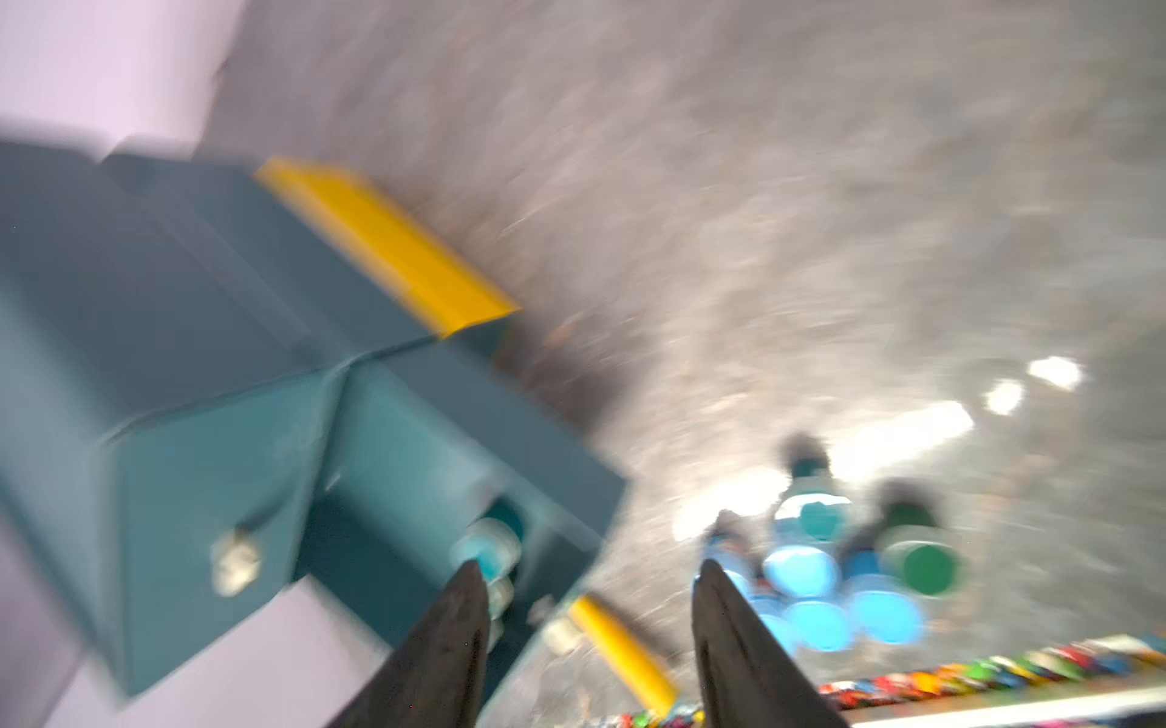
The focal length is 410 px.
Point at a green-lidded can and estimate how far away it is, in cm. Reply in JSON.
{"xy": [917, 547], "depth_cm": 20.9}
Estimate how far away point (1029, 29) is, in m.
0.18
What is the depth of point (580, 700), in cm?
39.0
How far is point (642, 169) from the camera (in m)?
0.26
